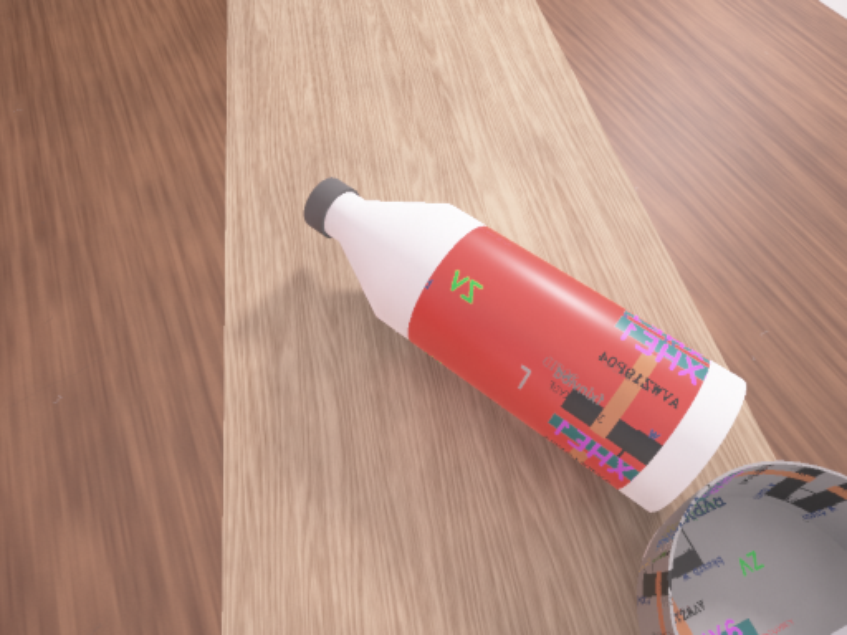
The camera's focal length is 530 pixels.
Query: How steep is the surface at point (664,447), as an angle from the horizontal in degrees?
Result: about 42 degrees
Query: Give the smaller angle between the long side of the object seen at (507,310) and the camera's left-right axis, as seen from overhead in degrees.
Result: about 38 degrees
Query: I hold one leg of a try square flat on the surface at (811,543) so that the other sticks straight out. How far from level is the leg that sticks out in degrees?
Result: about 90 degrees
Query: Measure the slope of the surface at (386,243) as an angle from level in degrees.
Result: about 39 degrees
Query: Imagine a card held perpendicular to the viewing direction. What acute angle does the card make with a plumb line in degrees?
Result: about 59 degrees
